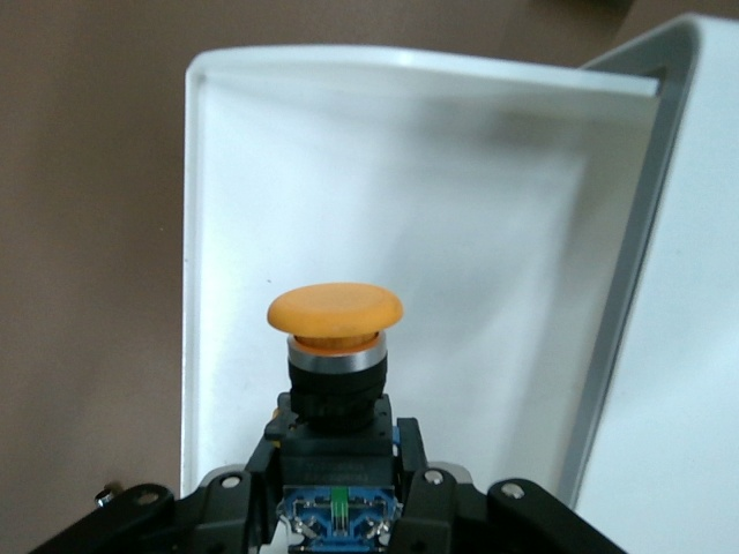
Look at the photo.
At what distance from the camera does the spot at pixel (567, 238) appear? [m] 0.207 meters
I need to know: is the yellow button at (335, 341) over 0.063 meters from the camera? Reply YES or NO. YES
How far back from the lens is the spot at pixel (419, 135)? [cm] 19.9 centimeters
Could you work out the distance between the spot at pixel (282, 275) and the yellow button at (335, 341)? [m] 0.102 meters
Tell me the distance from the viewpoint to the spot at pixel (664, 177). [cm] 13.0 centimeters
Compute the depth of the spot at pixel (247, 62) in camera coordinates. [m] 0.161 meters
